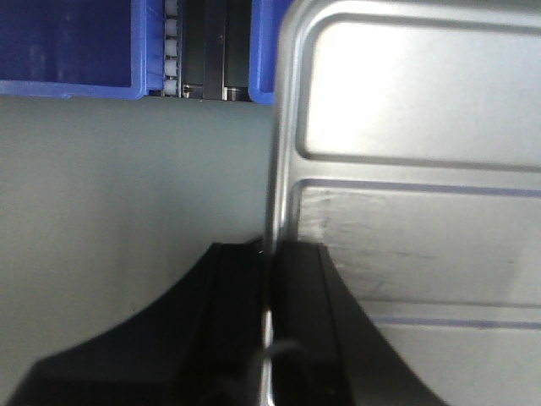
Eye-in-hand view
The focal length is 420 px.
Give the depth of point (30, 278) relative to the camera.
approximately 93.8 cm

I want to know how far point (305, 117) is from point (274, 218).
approximately 2.9 cm

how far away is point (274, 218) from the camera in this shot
approximately 11.8 cm

